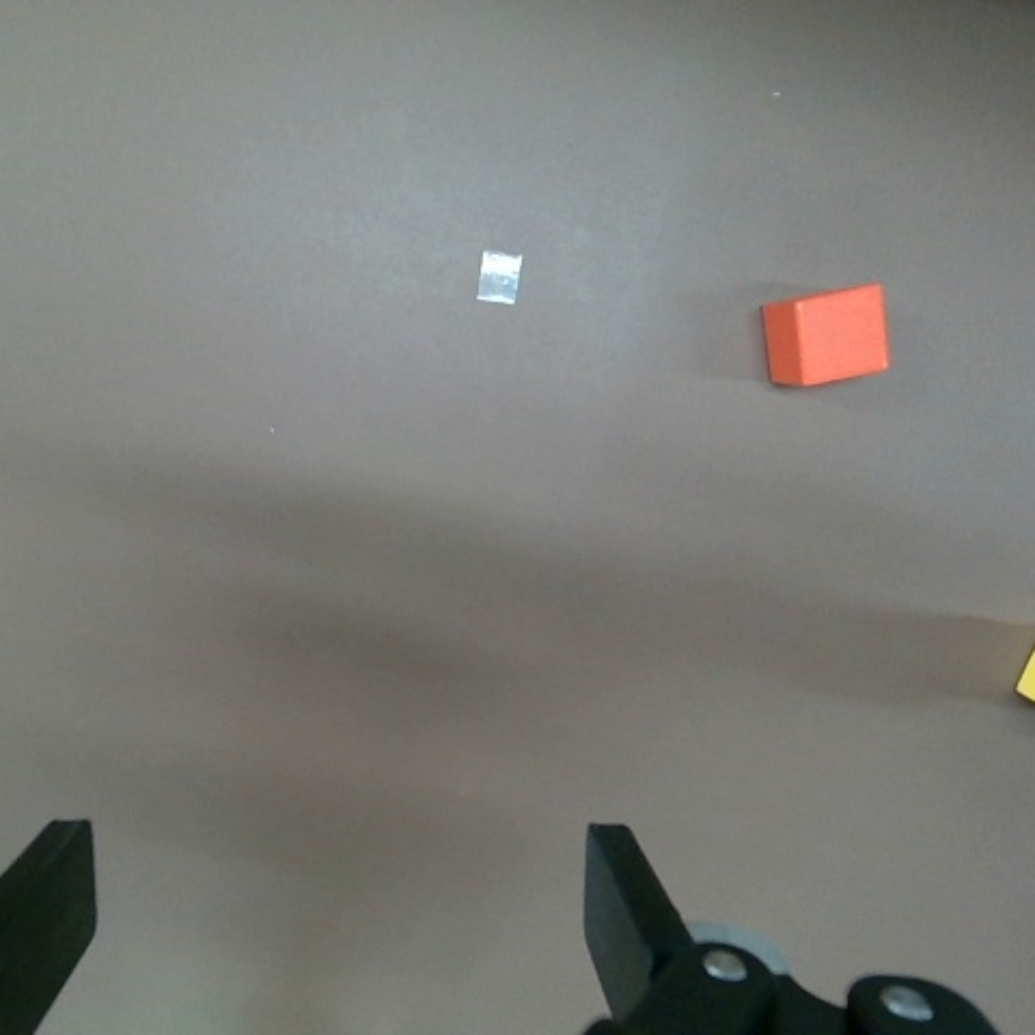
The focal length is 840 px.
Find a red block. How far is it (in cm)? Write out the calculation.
Pixel: (826, 335)
Edges: (819, 293), (835, 380)
Span in pixels = sqrt((835 - 819)^2 + (380 - 293)^2) = 88 px
Physical span ≈ 5.1 cm
Distance = focal length * physical span / span in pixels = 840 * 5.1 / 88 = 48.7 cm
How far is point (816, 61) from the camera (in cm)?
49.2
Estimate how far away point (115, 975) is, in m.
0.634
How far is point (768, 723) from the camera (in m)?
0.576
